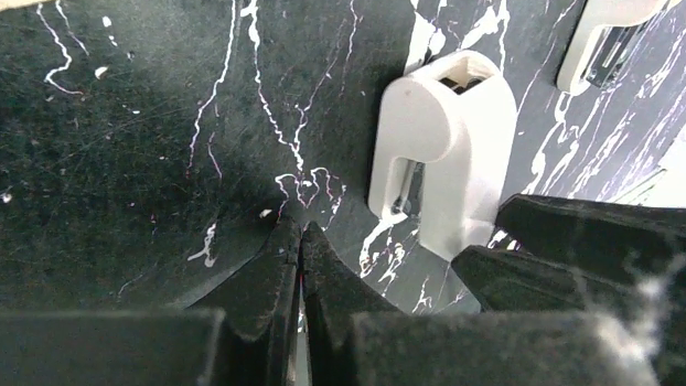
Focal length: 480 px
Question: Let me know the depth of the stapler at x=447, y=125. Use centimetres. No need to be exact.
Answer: The camera is 12 cm from the stapler at x=447, y=125.

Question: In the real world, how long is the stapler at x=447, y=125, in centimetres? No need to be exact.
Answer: Looks like 6 cm.

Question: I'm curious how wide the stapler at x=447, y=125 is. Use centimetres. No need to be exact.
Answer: Probably around 4 cm.

